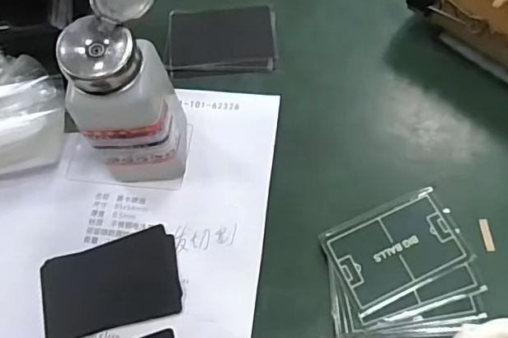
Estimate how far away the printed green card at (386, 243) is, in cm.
33.1
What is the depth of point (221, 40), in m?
0.41
